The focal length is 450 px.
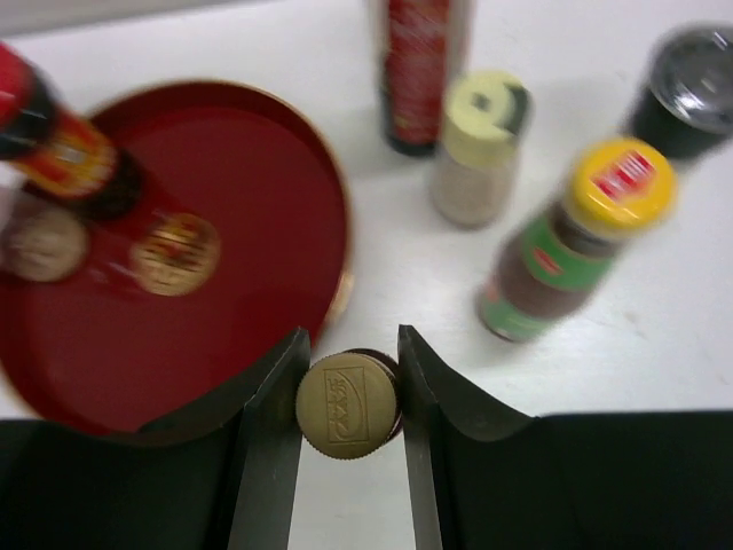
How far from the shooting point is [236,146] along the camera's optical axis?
388 mm

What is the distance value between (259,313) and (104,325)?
0.416 ft

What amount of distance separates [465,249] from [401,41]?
0.154 metres

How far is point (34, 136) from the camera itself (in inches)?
11.11

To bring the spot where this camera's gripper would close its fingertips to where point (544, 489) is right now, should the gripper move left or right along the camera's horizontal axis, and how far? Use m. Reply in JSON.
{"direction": "right", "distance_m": 0.019}

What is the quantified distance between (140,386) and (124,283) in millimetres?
86

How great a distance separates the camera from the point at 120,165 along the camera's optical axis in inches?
14.05

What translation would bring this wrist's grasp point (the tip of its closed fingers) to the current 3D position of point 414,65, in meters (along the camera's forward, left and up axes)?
(0.118, -0.032, 0.146)

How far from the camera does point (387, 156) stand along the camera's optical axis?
0.373 m

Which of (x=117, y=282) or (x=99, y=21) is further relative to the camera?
(x=99, y=21)

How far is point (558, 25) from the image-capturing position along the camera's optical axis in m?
0.392

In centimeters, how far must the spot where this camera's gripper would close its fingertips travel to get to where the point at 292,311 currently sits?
19.7

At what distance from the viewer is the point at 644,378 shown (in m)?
0.303

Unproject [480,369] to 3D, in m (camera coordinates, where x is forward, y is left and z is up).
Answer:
(0.317, -0.079, -0.064)

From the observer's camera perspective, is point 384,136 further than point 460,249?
Yes

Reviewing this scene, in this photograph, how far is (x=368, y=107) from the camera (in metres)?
0.388

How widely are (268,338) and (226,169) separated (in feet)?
0.503

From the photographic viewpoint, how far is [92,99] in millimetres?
425

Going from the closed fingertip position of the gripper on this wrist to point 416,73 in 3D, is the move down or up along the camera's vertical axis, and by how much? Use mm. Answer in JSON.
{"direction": "up", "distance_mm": 145}

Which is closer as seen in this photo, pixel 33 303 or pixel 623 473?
pixel 623 473

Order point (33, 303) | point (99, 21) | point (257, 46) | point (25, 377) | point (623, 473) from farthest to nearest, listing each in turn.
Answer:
point (99, 21), point (257, 46), point (33, 303), point (25, 377), point (623, 473)

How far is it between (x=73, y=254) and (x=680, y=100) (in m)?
0.425

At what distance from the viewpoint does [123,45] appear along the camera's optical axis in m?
0.441

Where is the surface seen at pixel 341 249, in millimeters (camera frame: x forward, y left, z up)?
(346, 20, 23)

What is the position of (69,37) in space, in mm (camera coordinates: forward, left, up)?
(452, 304, 246)

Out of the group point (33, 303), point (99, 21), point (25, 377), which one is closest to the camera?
point (25, 377)

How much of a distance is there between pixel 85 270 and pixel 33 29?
0.298 metres
